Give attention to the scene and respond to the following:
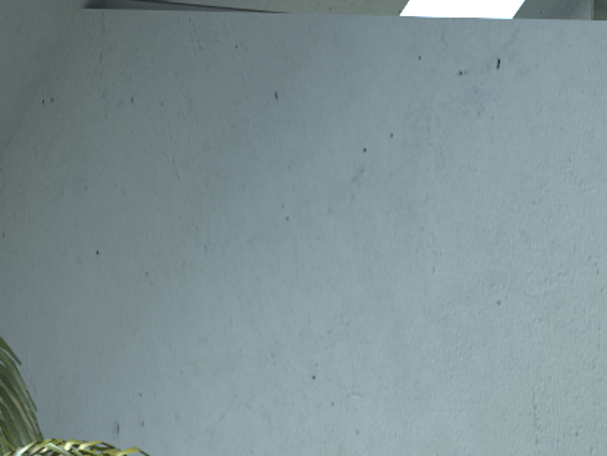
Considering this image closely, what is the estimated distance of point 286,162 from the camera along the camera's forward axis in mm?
2386

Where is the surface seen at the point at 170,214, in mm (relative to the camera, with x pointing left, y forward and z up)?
(255, 2567, 26)

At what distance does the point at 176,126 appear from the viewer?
2.53m

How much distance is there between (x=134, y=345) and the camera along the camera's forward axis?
2666 millimetres

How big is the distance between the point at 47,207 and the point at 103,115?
10.1 inches

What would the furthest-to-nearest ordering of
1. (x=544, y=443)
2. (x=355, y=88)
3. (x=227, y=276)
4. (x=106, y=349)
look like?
(x=106, y=349) > (x=227, y=276) > (x=355, y=88) > (x=544, y=443)

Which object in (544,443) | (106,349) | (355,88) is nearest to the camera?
(544,443)

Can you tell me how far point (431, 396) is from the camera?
2.26m

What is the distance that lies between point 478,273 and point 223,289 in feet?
1.84

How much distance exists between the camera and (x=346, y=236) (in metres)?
2.32

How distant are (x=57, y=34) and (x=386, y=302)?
895 mm

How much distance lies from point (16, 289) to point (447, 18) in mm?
1199

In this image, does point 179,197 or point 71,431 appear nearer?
point 179,197

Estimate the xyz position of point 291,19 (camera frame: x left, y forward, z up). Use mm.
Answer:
(21, 2343, 374)

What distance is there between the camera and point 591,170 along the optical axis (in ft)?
6.65

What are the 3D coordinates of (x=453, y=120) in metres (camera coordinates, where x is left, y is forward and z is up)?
(-0.25, 2.17, 0.18)

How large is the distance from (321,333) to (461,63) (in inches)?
22.5

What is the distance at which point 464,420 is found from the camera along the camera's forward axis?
87.6 inches

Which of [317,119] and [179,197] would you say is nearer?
[317,119]

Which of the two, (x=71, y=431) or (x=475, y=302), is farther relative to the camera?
(x=71, y=431)

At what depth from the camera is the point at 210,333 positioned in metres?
2.54

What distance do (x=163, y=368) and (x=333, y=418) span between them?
1.35 ft

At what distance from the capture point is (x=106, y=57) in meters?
2.62
